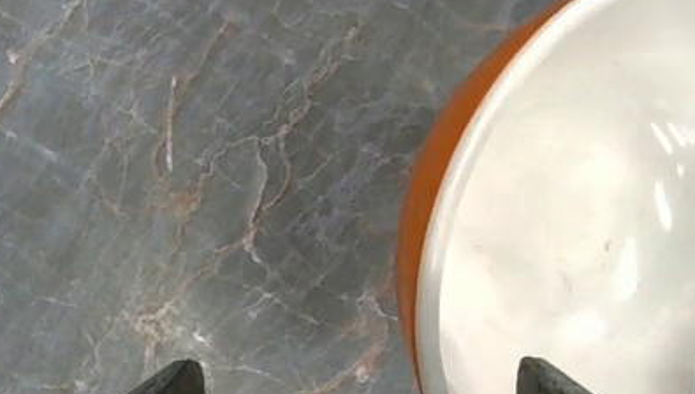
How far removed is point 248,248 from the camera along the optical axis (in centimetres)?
28.2

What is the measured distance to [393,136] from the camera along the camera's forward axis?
28.5 centimetres

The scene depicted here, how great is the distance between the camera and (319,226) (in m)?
0.284

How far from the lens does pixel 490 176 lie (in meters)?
0.162

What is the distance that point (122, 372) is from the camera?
280mm

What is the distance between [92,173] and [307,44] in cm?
9.0

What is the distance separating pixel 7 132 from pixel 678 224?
0.733ft

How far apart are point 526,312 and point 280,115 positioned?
0.464ft

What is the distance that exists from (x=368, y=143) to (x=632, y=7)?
155 millimetres

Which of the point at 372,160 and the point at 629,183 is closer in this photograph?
the point at 629,183

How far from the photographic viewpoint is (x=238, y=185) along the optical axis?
282mm

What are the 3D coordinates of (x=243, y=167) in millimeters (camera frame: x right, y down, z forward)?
(-38, -10, 282)

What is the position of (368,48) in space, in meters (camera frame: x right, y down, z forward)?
(0.008, -0.053, 0.284)

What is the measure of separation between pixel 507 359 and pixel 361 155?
5.35 inches

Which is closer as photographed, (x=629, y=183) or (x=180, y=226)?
(x=629, y=183)

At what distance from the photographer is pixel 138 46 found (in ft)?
0.914

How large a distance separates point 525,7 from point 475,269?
0.157m

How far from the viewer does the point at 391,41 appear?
28.5 cm

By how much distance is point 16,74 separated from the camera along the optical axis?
0.906 ft

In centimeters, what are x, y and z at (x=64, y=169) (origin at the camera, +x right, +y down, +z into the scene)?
(-10.1, -0.9, 27.8)

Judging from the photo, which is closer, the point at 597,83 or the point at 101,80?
the point at 597,83
